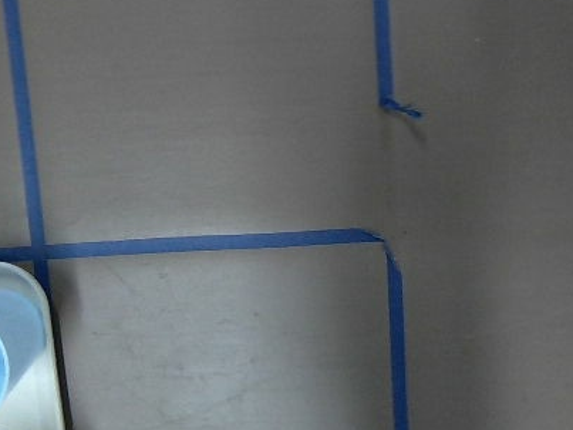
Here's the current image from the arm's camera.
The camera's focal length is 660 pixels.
camera depth of the point at (376, 51) - 0.434 m
the point at (268, 116) distance from the point at (252, 138) - 0.018 m
the point at (266, 79) depth (from camera) - 0.438 m
depth at the point at (252, 138) - 0.441 m
the point at (101, 271) depth (from camera) - 0.453 m
spatial distance the point at (376, 51) to the point at (266, 79) - 0.074 m
the point at (268, 116) depth value - 0.440 m
camera depth of the point at (370, 382) - 0.453 m
